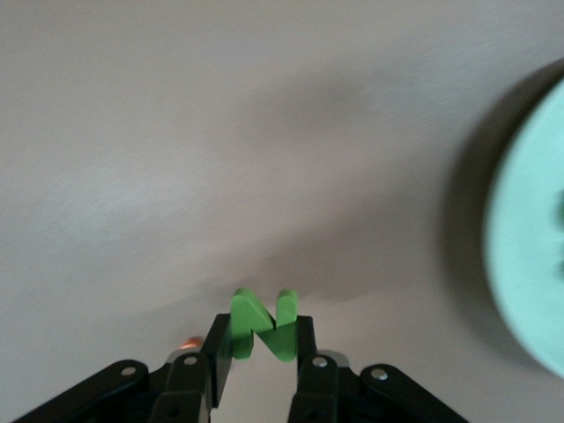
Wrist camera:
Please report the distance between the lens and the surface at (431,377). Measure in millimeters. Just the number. 214
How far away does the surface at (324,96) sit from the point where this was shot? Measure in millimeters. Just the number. 182
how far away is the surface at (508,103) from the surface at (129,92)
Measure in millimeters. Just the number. 204
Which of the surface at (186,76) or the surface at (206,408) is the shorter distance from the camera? surface at (206,408)
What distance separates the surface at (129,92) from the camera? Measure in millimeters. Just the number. 179
